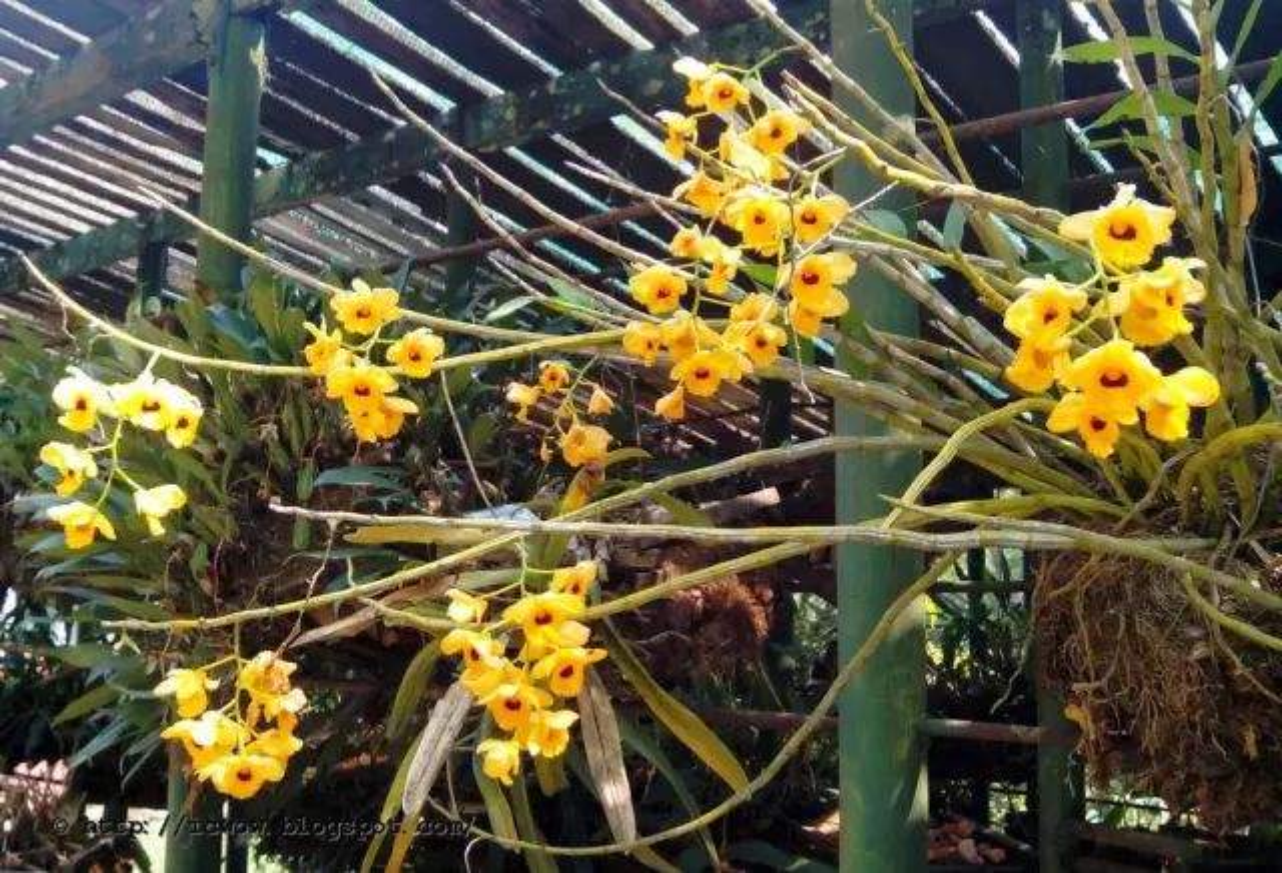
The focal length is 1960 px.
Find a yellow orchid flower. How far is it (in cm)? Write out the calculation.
Location: (1122, 229)
Edges: (1060, 233), (1170, 227)
Span in pixels = √((1170 − 1060)² + (233 − 227)²) = 110 px
Physical span ≈ 5.8 cm
Distance = focal length × physical span / span in pixels = 1960 × 5.8 / 110 = 103.3 cm
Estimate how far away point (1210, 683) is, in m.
1.258
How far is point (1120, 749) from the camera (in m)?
1.333
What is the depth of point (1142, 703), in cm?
129.1
